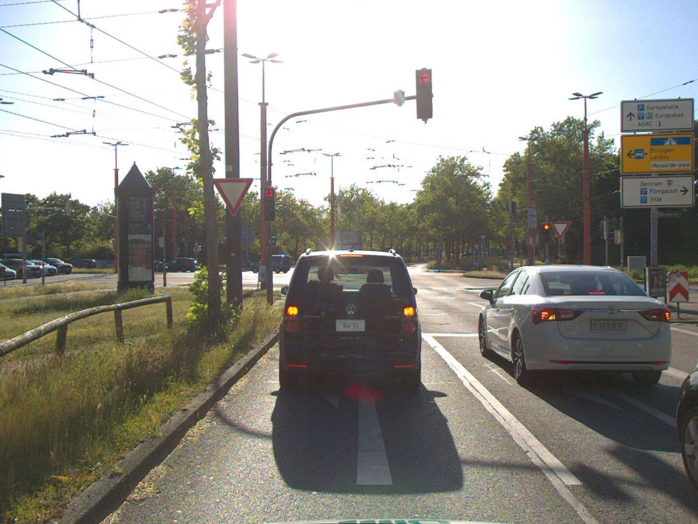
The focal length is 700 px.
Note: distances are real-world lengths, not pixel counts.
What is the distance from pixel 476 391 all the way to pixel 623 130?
54.8 feet

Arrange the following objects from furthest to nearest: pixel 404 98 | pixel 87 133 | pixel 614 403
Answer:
pixel 87 133 > pixel 404 98 > pixel 614 403

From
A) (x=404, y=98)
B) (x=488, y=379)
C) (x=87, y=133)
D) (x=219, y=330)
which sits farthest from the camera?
(x=87, y=133)

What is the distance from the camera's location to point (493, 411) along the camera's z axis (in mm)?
7119

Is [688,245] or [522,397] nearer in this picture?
[522,397]

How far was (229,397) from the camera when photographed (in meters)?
7.89

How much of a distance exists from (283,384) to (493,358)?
404 cm

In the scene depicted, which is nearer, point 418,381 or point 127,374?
point 127,374

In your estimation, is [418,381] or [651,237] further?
[651,237]

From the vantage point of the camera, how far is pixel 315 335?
8.02m

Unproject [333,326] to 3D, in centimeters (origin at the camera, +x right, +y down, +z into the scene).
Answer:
(-16, 67, 763)

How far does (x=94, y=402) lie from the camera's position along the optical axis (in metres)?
6.22

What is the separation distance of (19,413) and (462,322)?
13762 millimetres

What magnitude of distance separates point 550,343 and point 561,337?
0.15 metres

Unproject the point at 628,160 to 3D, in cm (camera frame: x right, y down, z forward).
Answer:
(891, -309, 2233)

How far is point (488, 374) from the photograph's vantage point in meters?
9.43

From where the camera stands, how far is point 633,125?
2229 centimetres

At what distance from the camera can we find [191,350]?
971 centimetres

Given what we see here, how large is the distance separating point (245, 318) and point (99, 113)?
13677 millimetres

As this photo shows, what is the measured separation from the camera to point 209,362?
910cm

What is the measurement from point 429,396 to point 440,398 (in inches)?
5.4

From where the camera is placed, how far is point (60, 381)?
20.4ft

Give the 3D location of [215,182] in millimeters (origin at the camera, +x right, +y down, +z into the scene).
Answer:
(-2629, -1493, 13934)
